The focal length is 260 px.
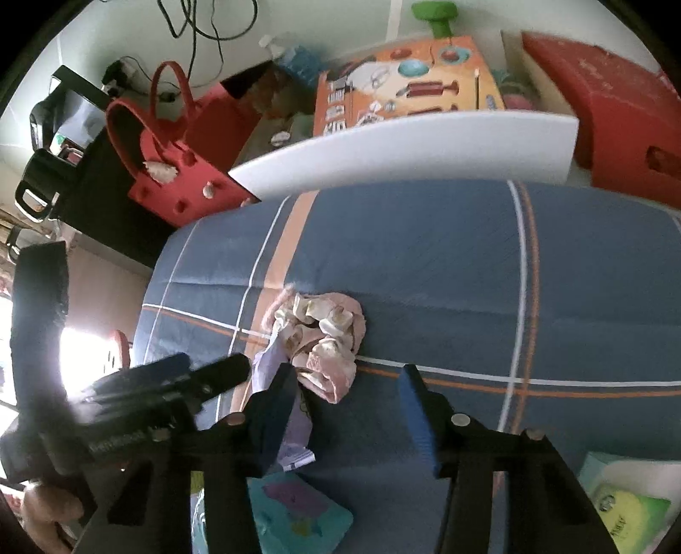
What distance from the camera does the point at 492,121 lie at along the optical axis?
0.152 metres

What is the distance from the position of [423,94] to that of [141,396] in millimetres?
338

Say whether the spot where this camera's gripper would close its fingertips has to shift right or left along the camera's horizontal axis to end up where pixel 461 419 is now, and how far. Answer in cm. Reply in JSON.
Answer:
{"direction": "right", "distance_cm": 3.9}

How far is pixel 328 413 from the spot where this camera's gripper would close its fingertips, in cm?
6.3

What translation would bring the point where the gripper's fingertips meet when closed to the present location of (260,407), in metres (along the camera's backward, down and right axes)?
(0.045, 0.002, -0.031)

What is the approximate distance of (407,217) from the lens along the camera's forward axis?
19.7 centimetres

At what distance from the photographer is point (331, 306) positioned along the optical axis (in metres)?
0.175

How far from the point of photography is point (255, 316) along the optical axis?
232 mm

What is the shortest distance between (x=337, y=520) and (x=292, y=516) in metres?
0.033

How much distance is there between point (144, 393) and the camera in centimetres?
8.1

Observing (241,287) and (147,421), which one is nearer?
(147,421)

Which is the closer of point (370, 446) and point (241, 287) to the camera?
point (370, 446)

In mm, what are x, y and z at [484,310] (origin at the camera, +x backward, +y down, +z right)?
(-148, 7, 88)

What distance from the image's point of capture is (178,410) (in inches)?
3.38

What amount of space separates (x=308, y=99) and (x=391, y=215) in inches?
15.27

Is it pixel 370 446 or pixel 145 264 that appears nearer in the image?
pixel 370 446

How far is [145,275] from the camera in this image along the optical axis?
717 millimetres

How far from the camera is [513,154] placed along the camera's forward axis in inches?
6.71

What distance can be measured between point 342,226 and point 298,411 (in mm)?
154

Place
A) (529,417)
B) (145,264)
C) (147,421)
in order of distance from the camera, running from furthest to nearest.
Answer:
1. (145,264)
2. (529,417)
3. (147,421)

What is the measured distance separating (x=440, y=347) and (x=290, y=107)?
467mm

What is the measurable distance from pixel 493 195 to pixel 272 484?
0.875 ft

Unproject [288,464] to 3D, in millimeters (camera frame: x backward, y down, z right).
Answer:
(-153, 113, -39)

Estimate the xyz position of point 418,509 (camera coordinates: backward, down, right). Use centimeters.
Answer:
(-12.3, 13.4, 4.7)

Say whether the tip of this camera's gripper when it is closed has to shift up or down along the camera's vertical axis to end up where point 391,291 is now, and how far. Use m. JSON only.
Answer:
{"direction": "up", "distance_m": 0.042}

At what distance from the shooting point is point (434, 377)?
0.492 ft

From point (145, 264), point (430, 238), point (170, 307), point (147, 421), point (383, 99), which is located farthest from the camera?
point (145, 264)
